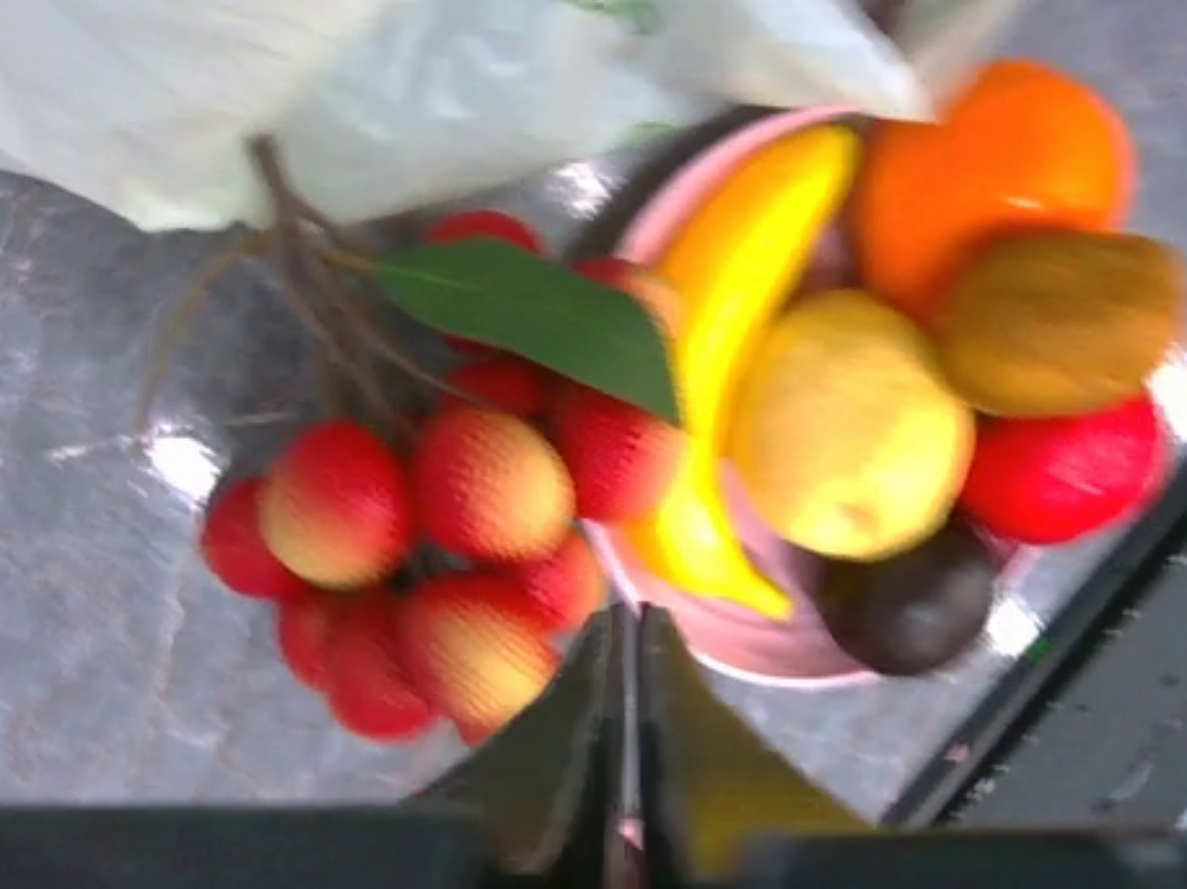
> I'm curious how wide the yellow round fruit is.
75 mm
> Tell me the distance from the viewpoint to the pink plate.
366 mm
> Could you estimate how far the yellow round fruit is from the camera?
294 mm
